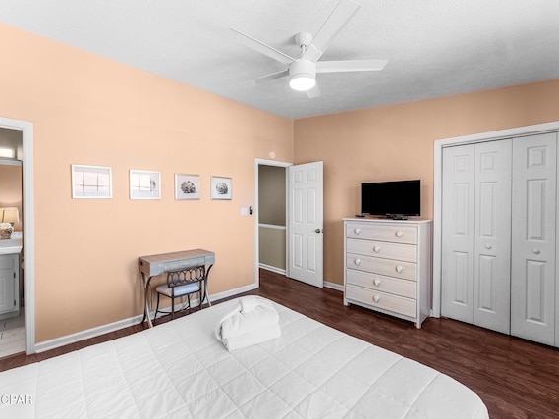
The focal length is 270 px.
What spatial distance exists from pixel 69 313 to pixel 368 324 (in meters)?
3.03

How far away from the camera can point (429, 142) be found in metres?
3.28

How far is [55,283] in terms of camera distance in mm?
2394

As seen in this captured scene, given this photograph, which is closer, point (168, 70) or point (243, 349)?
point (243, 349)

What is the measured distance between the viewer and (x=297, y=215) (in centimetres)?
451

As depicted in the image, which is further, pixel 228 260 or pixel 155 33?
pixel 228 260

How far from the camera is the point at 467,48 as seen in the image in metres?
2.25

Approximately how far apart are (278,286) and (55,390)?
11.0 feet

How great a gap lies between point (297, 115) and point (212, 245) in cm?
243

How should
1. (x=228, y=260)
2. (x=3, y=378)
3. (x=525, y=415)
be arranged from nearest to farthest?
(x=3, y=378)
(x=525, y=415)
(x=228, y=260)

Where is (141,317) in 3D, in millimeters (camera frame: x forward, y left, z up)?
(2932, 1519, -1193)

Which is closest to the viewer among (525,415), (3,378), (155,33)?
(3,378)

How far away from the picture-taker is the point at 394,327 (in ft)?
9.69

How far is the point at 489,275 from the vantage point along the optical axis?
295 centimetres

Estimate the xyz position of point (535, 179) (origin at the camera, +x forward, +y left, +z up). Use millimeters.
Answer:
(2683, -2533, 300)

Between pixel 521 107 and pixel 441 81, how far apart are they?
81 cm

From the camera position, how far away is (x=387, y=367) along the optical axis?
4.33 feet

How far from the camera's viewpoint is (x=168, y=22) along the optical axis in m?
2.03

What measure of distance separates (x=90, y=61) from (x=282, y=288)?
361cm

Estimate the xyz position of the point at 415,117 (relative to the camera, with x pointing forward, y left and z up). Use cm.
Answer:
(340, -170, 116)

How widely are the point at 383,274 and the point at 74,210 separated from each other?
334cm

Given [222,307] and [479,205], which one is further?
[479,205]

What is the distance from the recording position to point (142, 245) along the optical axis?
2.93 meters
